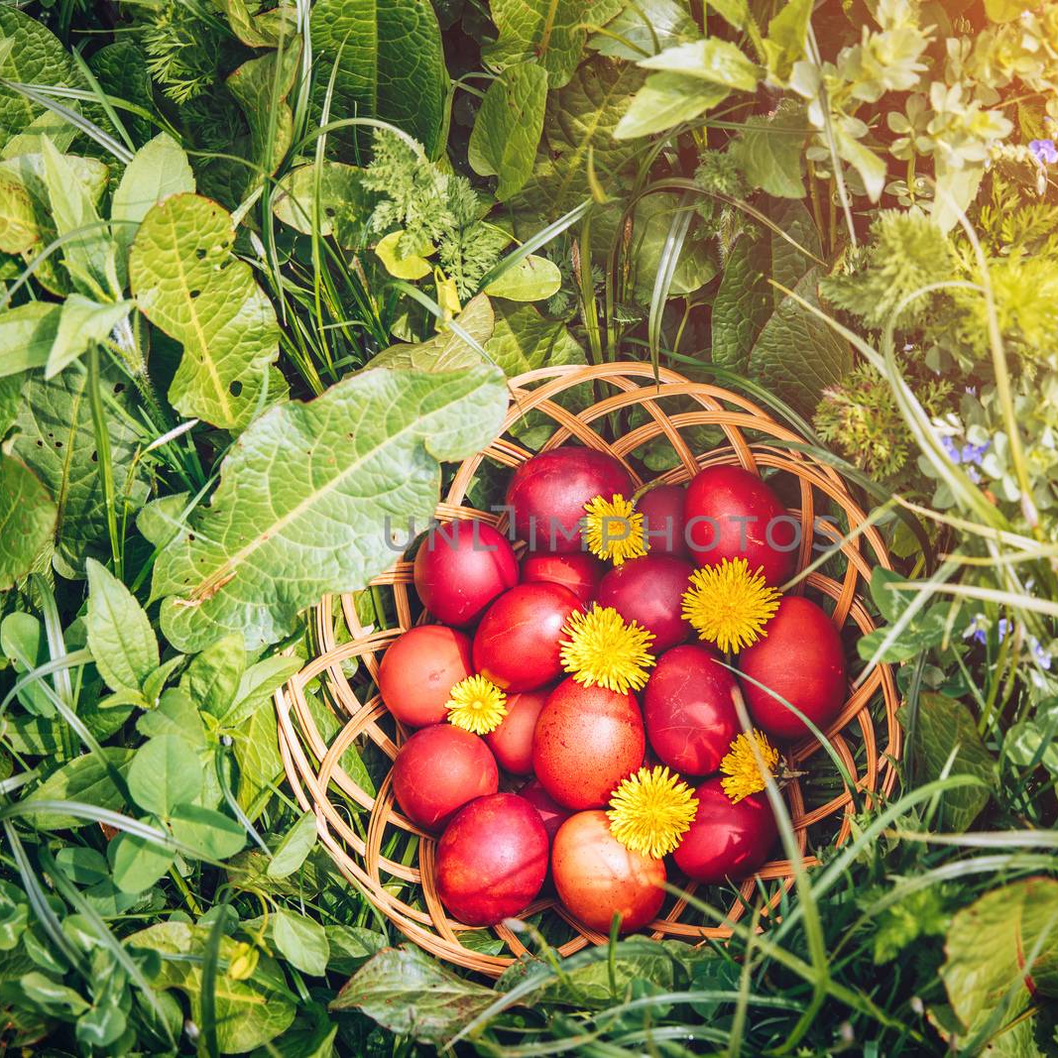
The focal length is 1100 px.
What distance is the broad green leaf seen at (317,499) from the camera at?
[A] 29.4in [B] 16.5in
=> B
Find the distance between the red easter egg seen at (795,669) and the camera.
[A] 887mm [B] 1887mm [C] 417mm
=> C
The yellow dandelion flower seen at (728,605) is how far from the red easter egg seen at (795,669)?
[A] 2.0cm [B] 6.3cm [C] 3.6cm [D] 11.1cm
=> C
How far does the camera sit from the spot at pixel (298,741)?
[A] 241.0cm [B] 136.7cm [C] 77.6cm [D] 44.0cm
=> D
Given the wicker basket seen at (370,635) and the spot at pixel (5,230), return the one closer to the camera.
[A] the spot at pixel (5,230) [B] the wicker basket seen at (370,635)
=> A
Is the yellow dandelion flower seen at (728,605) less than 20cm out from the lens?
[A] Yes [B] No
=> B
